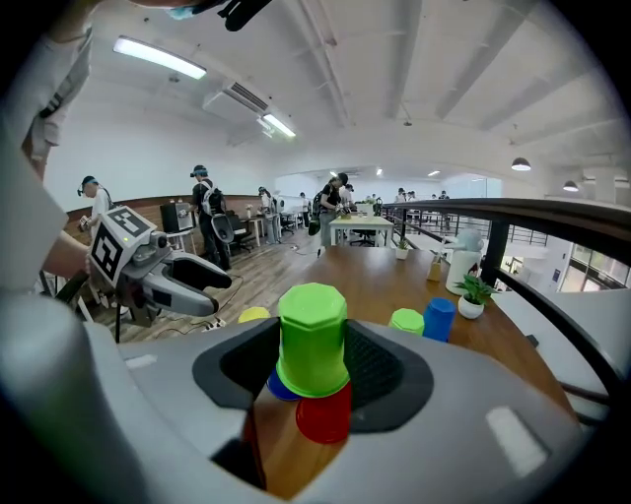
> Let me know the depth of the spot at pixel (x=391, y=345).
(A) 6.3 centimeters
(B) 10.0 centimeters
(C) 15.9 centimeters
(A) 6.3 centimeters
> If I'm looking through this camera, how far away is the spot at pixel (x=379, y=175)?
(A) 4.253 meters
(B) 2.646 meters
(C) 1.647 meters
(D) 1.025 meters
(A) 4.253 meters
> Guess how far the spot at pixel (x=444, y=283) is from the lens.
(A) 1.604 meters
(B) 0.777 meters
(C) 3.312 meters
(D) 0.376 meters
(D) 0.376 meters
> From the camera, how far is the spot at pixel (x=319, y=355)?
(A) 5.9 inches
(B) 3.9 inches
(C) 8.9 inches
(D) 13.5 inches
(B) 3.9 inches
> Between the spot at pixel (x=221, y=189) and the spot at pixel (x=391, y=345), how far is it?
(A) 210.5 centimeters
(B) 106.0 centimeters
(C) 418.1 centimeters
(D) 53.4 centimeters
(C) 418.1 centimeters
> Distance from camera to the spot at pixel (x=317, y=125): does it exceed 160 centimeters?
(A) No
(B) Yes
(B) Yes
